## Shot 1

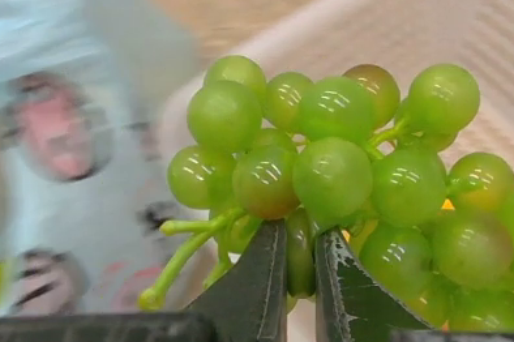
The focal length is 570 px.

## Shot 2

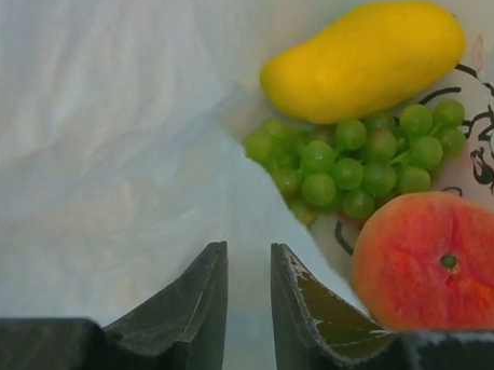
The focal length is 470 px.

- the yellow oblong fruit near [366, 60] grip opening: 6.7 centimeters
